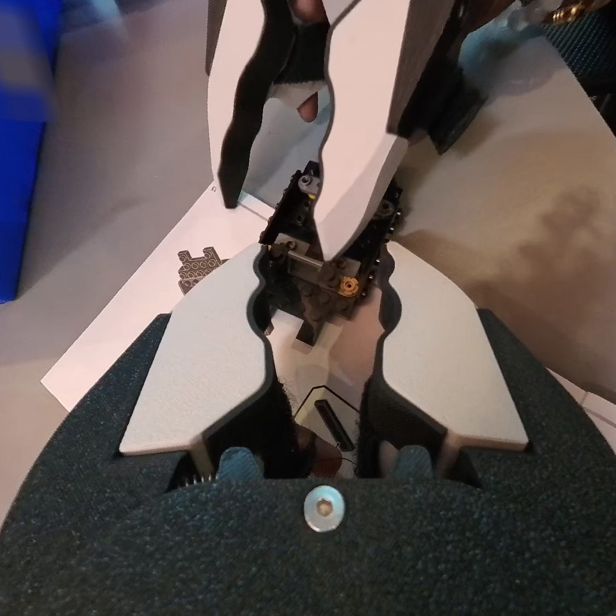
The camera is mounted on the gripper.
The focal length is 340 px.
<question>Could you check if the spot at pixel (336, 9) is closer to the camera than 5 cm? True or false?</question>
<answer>false</answer>
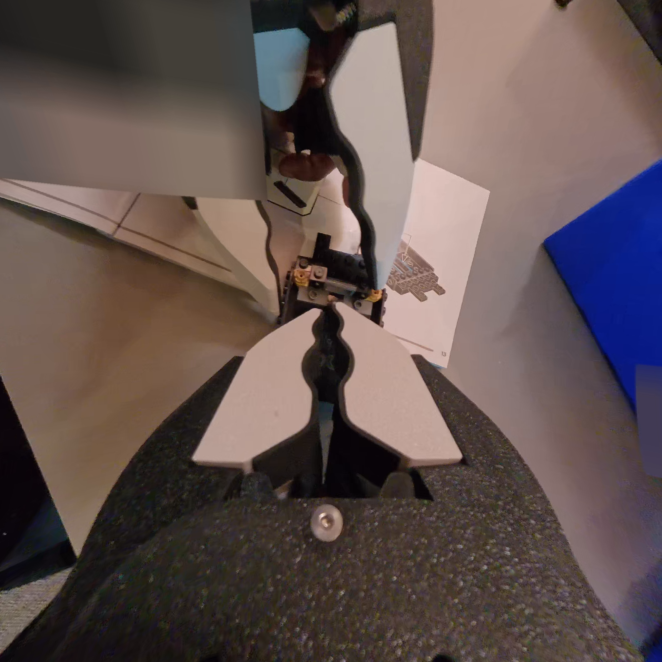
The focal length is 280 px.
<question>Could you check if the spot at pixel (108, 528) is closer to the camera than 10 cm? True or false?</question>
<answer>true</answer>
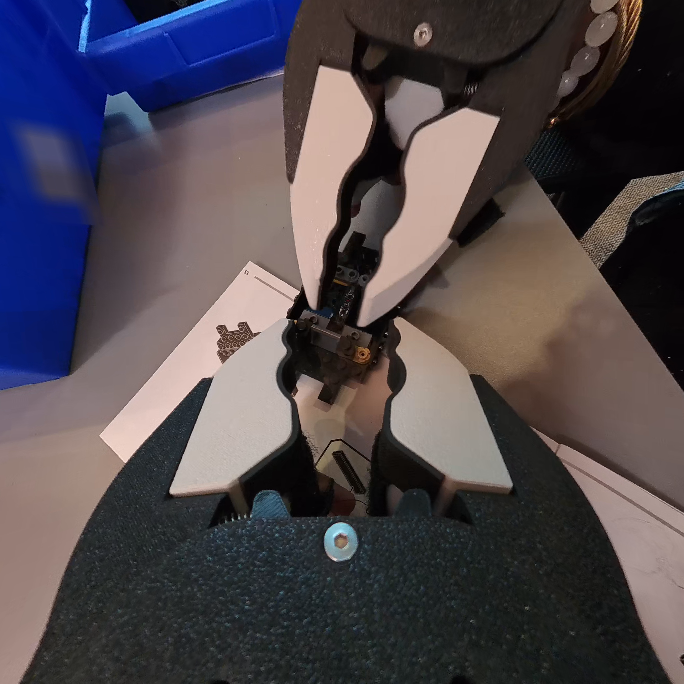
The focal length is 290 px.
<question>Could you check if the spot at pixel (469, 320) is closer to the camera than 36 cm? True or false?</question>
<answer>true</answer>
